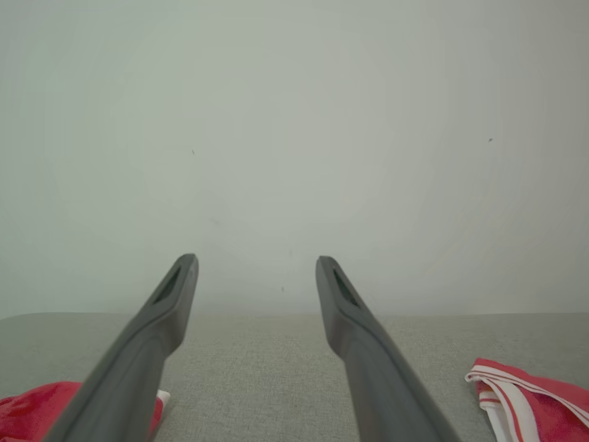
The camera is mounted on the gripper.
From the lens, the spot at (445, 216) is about 21 inches away.
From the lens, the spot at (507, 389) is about 10 inches away.
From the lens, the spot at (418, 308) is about 24 inches away.
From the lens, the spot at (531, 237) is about 21 inches away.
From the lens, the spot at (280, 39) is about 19 inches away.
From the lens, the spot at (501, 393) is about 9 inches away.
